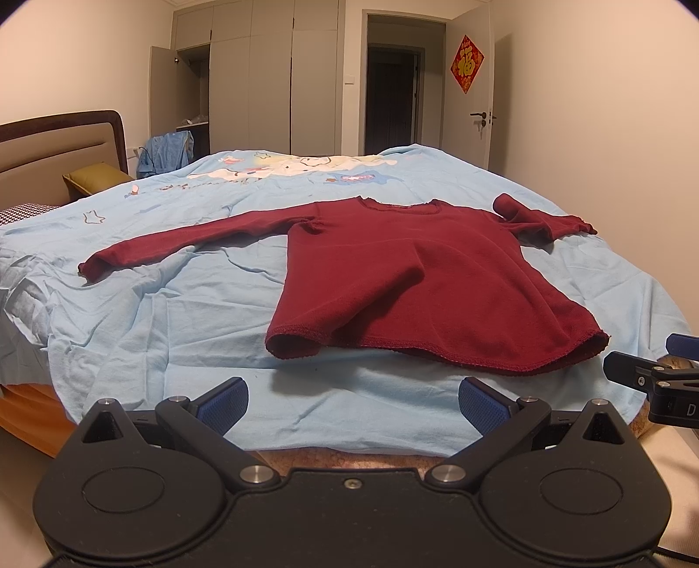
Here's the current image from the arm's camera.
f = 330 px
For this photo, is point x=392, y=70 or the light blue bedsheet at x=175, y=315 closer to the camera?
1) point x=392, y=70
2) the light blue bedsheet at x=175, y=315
2) the light blue bedsheet at x=175, y=315
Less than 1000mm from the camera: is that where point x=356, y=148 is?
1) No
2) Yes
1) No
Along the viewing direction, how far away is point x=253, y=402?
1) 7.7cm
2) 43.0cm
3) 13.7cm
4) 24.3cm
4) 24.3cm
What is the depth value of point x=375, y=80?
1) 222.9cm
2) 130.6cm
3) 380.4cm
3) 380.4cm
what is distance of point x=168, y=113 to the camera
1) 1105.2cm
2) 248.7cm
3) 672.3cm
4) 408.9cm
2) 248.7cm
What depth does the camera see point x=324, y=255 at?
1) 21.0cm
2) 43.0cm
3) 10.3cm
2) 43.0cm
